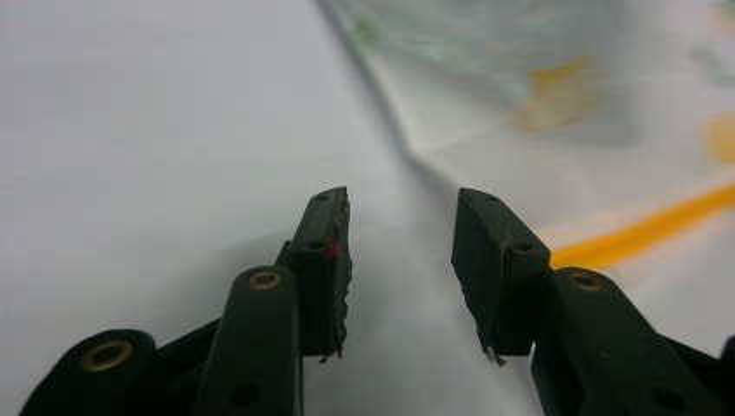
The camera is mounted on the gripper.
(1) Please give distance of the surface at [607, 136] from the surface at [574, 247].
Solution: around 7.7 centimeters
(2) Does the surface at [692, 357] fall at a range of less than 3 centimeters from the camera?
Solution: no
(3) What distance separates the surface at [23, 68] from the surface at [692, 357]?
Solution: around 24.3 centimeters
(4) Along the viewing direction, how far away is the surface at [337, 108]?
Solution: around 18.0 centimeters
